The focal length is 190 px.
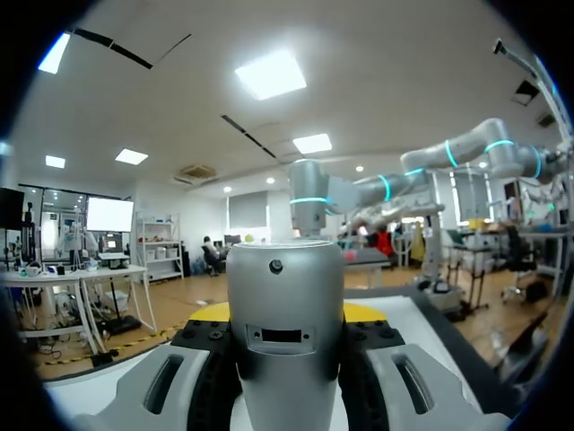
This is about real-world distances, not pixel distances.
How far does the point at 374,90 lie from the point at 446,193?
414.8 cm

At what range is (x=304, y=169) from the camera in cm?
48.7

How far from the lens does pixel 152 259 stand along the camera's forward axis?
3454 mm

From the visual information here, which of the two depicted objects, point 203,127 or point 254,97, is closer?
point 254,97

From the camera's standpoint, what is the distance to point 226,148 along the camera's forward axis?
3.142m

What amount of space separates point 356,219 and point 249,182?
379.1 cm

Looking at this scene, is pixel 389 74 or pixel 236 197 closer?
pixel 389 74

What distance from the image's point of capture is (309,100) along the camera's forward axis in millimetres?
2032

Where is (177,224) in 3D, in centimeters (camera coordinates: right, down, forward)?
(-307.9, 5.6, 447.9)

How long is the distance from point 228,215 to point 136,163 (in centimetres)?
321.0

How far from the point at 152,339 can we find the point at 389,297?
2.086 m

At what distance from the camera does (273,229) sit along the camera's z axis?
5.301m

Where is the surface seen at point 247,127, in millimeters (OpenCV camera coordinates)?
(-668, -1421, 2575)

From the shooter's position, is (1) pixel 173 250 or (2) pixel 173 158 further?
(1) pixel 173 250

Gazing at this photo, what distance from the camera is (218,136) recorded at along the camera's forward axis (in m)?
2.656

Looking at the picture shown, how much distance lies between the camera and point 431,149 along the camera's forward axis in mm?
519

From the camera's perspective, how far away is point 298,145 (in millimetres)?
3275

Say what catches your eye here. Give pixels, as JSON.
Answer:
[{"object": "probe", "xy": [285, 323]}]
